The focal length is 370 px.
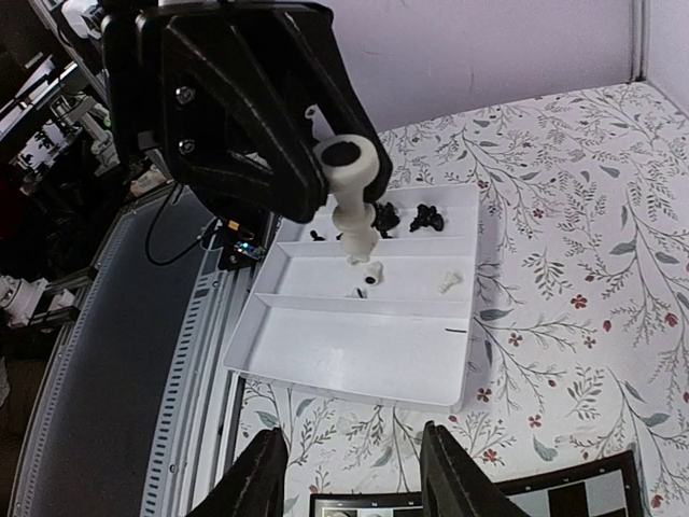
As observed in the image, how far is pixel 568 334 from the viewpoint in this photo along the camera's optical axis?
303 mm

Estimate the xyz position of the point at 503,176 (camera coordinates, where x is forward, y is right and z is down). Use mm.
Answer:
(457, 212, -108)

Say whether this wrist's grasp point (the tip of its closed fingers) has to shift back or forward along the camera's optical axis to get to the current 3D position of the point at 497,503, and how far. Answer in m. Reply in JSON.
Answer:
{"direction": "back", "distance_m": 0.038}

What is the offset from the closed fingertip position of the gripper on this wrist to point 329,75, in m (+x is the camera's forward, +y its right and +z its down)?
(0.017, -0.007, -0.111)

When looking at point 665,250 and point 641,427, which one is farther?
point 665,250

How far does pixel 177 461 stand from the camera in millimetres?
364

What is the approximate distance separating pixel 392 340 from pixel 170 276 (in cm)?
42.2

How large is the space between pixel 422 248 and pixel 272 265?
0.646ft

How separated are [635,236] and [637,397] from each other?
186 mm

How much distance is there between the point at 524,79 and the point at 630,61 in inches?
9.46

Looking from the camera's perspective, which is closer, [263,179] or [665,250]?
[263,179]

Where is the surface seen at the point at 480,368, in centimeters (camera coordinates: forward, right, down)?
(32.0, 12.7, 10.6)

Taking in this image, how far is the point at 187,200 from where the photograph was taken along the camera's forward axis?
2.433ft

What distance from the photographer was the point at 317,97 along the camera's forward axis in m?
0.113

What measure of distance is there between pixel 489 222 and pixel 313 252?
22.8 cm

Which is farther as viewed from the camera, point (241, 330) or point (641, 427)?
point (241, 330)

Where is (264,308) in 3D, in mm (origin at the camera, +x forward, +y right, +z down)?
(459, -105, 67)

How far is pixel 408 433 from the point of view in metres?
0.308

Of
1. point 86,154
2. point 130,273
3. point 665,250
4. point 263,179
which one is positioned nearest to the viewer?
point 263,179

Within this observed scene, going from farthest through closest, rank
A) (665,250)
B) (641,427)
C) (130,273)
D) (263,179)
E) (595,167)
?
(130,273) > (595,167) > (665,250) > (641,427) > (263,179)

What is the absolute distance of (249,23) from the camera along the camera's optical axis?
111 millimetres

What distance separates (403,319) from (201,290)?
0.323 m

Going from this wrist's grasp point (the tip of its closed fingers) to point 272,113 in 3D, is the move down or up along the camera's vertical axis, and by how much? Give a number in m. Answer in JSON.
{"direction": "up", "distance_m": 0.093}

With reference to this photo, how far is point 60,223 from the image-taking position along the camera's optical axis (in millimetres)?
2692

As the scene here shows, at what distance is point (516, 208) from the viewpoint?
417 millimetres

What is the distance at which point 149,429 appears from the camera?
40.8cm

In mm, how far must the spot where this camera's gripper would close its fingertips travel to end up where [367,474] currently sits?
252
